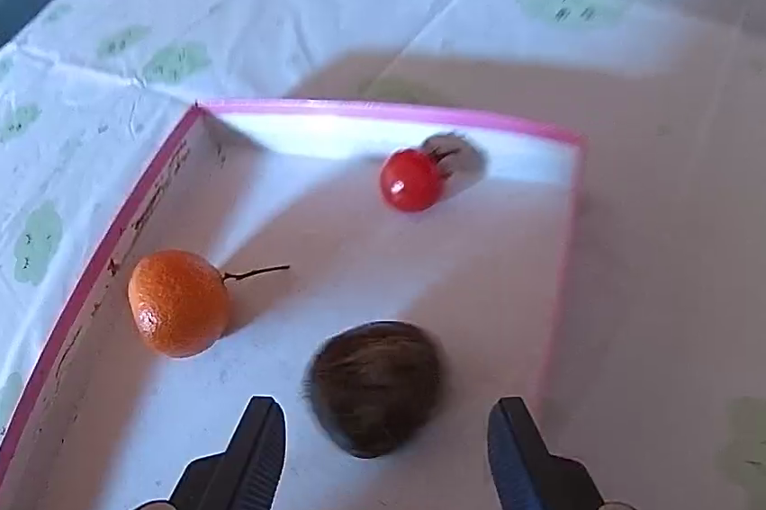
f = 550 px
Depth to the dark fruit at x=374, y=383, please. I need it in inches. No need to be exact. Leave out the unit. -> 7
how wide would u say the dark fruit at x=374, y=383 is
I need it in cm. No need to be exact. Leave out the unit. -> 4
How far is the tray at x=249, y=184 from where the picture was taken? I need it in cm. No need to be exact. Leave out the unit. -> 26
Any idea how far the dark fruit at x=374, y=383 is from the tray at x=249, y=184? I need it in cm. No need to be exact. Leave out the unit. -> 13
